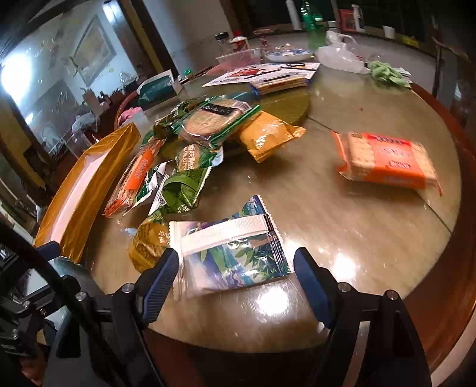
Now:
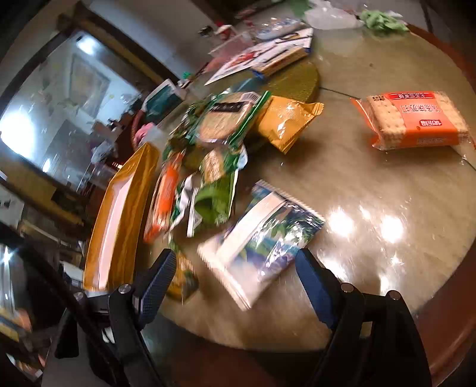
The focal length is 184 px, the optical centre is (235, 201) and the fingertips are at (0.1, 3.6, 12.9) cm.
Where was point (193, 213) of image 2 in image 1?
[159, 196]
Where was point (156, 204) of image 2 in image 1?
[126, 180]
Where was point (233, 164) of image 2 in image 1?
[208, 161]
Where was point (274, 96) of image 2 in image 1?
[263, 111]
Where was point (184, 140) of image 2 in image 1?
[168, 129]
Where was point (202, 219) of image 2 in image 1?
[166, 203]
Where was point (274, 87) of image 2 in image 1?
[265, 105]
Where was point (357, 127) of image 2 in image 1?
[330, 157]
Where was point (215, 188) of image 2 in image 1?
[186, 177]
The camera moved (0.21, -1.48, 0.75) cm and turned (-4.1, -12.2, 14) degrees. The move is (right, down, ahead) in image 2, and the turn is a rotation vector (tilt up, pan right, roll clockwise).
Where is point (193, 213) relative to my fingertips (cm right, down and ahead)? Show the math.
Same point in image 1: (159, 196)
Lens distortion: small
Without the rotation = (159, 196) rotated by (4.1, 12.2, -14) degrees = (201, 196)
Shift in y = 196 − 213 = -17 px
Pixels from centre = 196 − 201 = -5 px
Depth = (focal length × move down − pixels from centre × move ahead) / shift = (184 × (-1.48) − (-5) × 0.75) / (-17) = (-272.32 − (-3.75)) / (-17) = -268.57 / (-17) = 15.8 cm
Right of the camera = (x − centre x) × depth / focal length = (193 − 235) × 15.8 / 184 = -3.6 cm
Down from the camera = (y − centre y) × depth / focal length = (213 − 201) × 15.8 / 184 = 1.0 cm
From the fingertips = (right, down, depth) − fingertips = (-3.6, 1.0, 15.8) − (0.1, 3.6, 12.9) = (-3.7, -2.6, 2.9) cm
Would closing now pinch that exact spot? no
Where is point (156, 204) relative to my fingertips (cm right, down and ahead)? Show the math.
Same point in image 1: (126, 180)
Lens distortion: too large to triangulate
Depth ≈ 20.0 cm
Right of the camera ≈ -9.2 cm
Down from the camera ≈ 0.4 cm
From the fingertips = (right, down, depth) − fingertips = (-9.2, 0.4, 20.0) − (0.1, 3.6, 12.9) = (-9.3, -3.2, 7.1) cm
Would closing now pinch that exact spot? no
